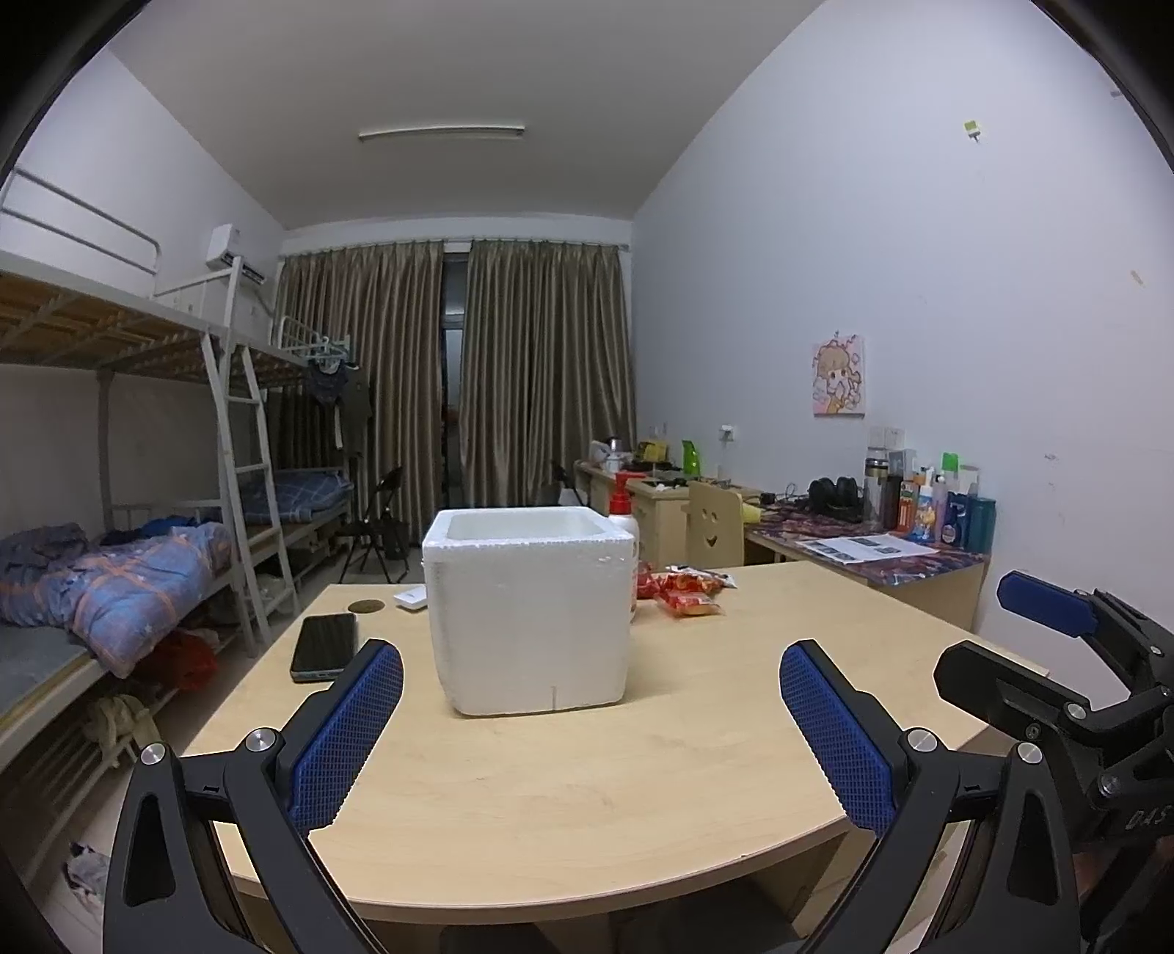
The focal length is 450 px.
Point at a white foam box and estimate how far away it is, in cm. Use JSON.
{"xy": [533, 609], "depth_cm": 35.1}
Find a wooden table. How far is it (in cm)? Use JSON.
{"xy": [587, 793], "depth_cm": 27.2}
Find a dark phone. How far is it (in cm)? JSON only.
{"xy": [325, 644], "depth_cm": 43.8}
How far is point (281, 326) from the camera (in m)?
2.932
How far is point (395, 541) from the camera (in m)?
3.116
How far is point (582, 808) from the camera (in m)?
0.256
